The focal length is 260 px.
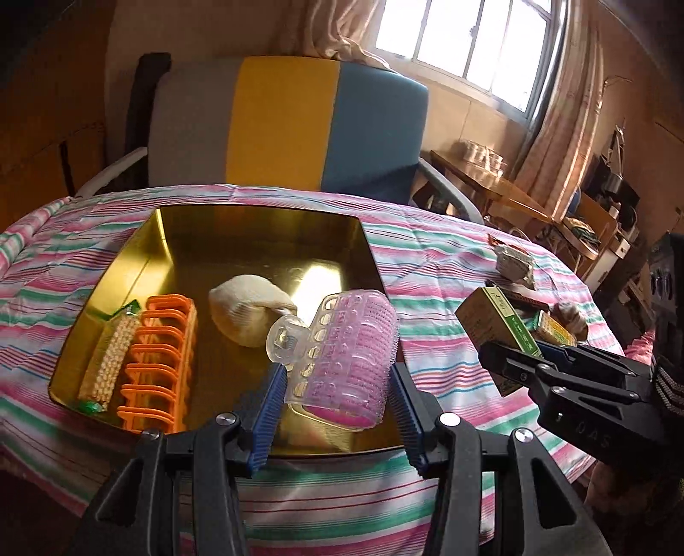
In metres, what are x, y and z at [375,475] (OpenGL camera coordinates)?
(0.029, -0.130, -0.161)

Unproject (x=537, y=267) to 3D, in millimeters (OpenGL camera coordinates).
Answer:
(476, 75, -484)

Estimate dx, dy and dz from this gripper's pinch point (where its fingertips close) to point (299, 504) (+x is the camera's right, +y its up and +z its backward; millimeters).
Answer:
(-25, -104, -6)

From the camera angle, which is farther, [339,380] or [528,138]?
[528,138]

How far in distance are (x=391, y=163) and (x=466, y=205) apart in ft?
1.266

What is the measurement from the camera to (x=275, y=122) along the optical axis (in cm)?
77.9

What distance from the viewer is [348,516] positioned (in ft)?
0.445

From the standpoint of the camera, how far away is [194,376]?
19.4cm

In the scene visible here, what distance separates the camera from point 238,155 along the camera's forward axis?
2.726 ft

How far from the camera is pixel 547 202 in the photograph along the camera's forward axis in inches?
44.33

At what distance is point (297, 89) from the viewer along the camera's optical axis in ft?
2.349

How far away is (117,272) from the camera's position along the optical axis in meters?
0.200

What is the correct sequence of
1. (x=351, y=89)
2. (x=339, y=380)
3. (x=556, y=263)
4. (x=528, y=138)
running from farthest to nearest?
(x=528, y=138), (x=351, y=89), (x=556, y=263), (x=339, y=380)

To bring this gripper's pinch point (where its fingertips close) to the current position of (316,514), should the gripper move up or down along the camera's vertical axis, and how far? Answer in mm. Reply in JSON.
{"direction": "down", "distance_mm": 111}

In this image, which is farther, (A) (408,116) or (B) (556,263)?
(A) (408,116)

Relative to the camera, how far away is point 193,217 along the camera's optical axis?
0.292m

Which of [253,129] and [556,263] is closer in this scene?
[556,263]

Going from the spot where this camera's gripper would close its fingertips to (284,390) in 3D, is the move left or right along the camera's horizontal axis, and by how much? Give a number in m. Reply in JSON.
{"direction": "left", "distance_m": 0.022}

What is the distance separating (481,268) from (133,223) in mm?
600

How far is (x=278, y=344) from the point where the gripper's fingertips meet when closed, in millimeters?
32

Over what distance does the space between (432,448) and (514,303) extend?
0.377 m

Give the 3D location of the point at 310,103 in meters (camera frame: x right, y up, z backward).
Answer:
(-0.093, 0.703, -0.751)

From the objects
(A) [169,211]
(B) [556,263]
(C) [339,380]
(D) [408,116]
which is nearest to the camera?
(C) [339,380]

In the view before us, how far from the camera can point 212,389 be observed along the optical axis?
190 millimetres

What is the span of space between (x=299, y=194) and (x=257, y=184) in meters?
0.568

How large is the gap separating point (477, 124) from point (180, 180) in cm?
149.8

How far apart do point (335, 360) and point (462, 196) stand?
81.2 centimetres
